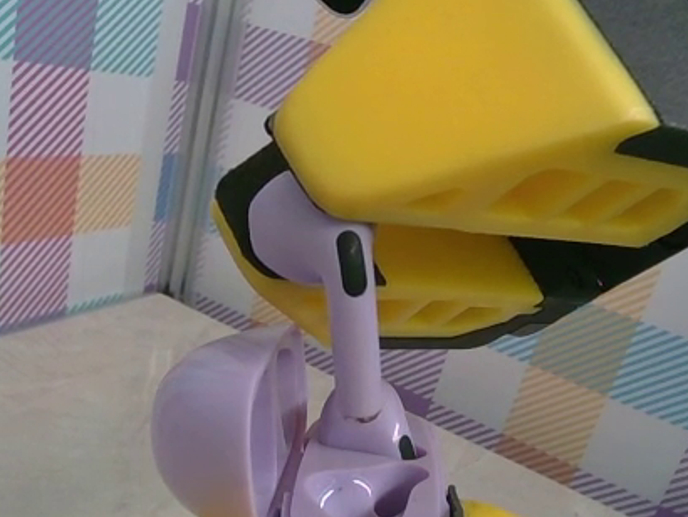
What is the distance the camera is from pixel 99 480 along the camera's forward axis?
47.9cm

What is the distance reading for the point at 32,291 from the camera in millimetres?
707

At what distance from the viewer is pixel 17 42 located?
1.997 ft

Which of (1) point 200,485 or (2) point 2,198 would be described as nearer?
(1) point 200,485

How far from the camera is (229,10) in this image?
31.23 inches

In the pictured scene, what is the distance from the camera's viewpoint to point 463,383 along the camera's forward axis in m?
0.746

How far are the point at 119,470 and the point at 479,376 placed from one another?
15.91 inches

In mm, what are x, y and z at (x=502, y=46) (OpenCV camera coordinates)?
(17, -23, 73)

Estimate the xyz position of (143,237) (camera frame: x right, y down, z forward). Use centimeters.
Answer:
(-25.2, -2.6, 83.9)

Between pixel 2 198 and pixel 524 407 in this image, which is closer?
pixel 2 198

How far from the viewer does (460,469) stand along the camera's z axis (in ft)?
2.013

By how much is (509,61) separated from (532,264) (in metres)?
0.060

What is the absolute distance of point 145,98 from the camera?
76.5 cm

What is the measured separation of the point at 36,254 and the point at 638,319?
62.3 centimetres

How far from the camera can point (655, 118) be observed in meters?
0.072

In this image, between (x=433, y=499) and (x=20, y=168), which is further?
(x=20, y=168)

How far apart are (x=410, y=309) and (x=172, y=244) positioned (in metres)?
0.803

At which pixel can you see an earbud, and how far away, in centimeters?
(354, 344), 8.0 centimeters
